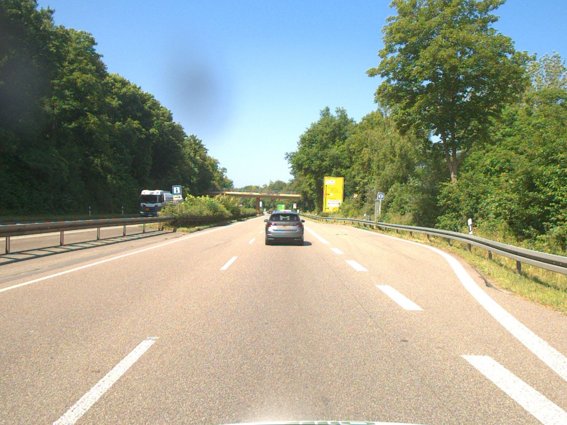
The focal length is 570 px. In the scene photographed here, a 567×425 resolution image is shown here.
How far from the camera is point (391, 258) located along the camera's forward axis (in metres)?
18.5

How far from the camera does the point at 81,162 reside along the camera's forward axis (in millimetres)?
66326

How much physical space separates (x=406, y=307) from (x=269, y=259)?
9.45 metres

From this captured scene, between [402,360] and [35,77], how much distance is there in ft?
170

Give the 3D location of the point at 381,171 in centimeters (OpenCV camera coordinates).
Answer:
(921, -365, 5340)

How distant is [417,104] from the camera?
28.0 m

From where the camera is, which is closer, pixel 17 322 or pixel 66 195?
pixel 17 322

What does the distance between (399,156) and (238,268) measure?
41299mm

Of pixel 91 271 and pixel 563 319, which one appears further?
pixel 91 271

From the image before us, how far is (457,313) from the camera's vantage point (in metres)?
8.71

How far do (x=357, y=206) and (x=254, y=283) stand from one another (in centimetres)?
5924

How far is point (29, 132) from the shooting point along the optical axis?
53234mm

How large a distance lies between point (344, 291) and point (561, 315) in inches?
153

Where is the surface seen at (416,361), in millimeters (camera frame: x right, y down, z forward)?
(1388, 1477, 5933)

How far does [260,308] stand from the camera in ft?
29.8

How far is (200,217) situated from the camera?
1841 inches

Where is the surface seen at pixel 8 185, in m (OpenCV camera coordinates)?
(-22.68, -2.14, 47.92)

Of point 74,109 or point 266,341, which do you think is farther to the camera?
point 74,109

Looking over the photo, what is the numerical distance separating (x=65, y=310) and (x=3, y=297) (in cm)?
205

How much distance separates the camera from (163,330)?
7464 mm

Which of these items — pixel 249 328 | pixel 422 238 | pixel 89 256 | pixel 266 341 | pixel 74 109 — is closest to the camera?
pixel 266 341

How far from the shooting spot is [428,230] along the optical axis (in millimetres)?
29305

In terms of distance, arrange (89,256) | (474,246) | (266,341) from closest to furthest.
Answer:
(266,341), (89,256), (474,246)
